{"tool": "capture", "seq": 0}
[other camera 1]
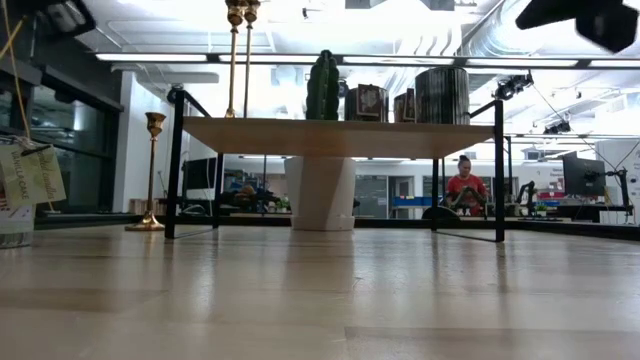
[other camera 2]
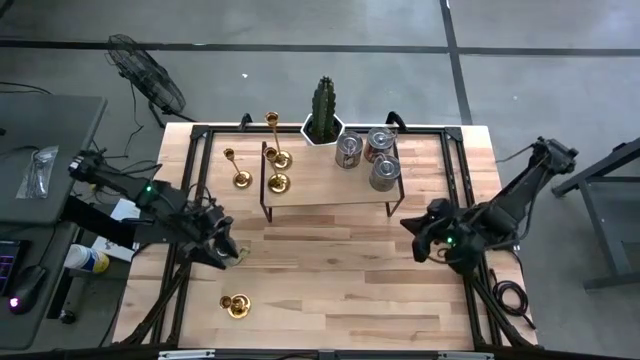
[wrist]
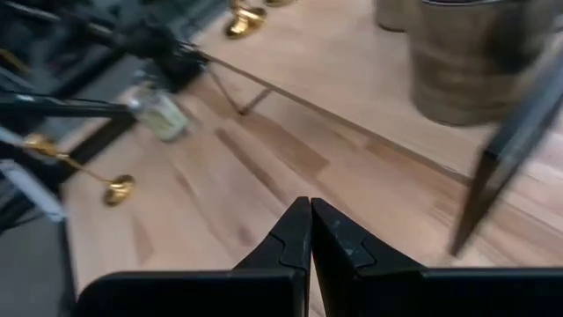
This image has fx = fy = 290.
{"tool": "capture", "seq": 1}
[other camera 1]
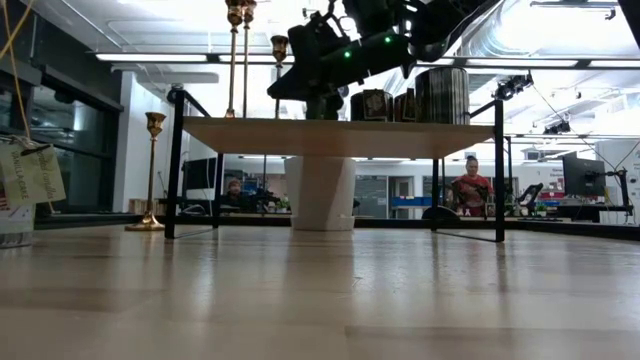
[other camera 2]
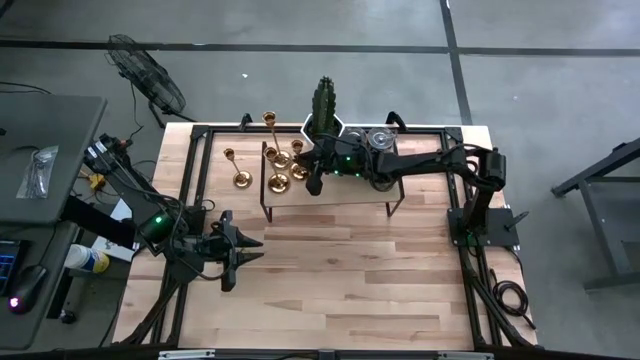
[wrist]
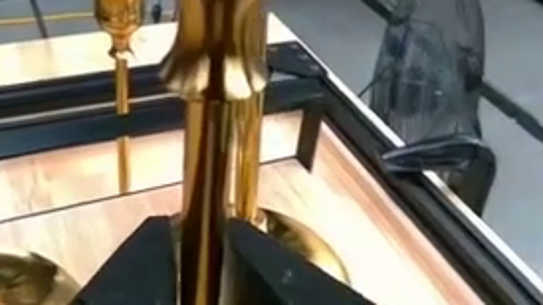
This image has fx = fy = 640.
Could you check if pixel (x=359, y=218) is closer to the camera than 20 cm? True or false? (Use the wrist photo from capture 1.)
False.
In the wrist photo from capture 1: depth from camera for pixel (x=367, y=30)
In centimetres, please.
The camera is 265.5 cm from pixel (x=367, y=30).
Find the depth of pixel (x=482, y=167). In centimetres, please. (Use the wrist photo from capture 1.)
Close to 48.9 cm.
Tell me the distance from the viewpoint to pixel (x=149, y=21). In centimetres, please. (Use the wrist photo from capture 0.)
Estimated at 57.2 cm.
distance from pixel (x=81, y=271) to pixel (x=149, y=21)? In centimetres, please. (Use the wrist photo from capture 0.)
I'd say 47.7 cm.
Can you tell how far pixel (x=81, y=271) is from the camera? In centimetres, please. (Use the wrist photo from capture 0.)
Roughly 45.4 cm from the viewpoint.
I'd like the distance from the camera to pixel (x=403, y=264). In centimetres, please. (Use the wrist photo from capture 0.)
Around 5.9 cm.
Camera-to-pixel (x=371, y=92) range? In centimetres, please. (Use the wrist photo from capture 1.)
About 157.5 cm from the camera.
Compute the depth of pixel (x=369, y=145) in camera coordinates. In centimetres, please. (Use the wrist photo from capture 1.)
Pixel (x=369, y=145) sits about 50.2 cm away.
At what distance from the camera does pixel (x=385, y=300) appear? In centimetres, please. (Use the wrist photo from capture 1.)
Its depth is about 39.8 cm.
